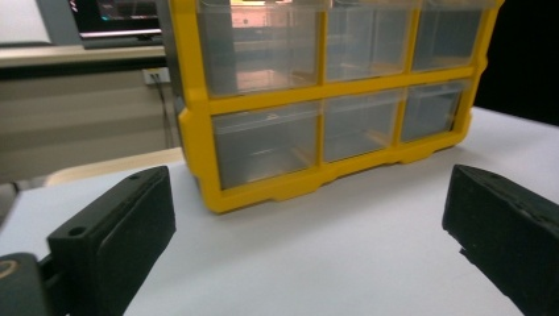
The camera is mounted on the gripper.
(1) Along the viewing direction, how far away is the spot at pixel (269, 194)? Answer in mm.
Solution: Around 305 mm.
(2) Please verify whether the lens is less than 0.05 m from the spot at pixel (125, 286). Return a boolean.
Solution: False
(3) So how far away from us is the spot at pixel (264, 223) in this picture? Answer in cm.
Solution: Around 28.5 cm.
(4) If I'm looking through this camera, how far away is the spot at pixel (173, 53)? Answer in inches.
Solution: Around 9.9 in.
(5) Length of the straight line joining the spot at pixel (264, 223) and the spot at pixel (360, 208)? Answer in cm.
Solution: Around 10.3 cm.
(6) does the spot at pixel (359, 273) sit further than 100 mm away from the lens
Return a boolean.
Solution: True
